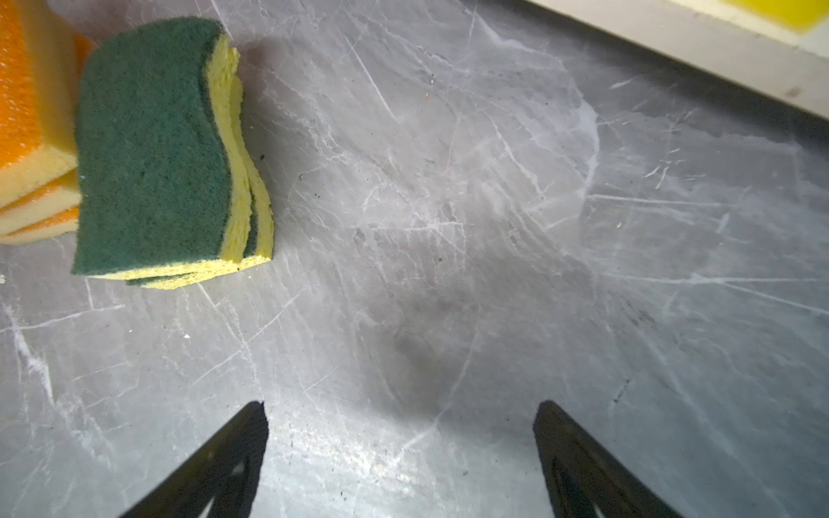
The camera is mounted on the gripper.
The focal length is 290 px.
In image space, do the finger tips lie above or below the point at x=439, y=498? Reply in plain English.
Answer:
The finger tips appear above the point at x=439, y=498 in the picture.
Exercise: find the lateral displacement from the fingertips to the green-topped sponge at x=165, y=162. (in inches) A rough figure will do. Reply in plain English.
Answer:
The sideways correction needed to align the end effector with the green-topped sponge at x=165, y=162 is 4 in left.
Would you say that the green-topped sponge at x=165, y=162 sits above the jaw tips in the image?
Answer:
Yes.
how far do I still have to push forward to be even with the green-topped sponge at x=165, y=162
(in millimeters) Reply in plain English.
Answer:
In the gripper's forward direction, the gap from the tips to the green-topped sponge at x=165, y=162 measures 67 mm.
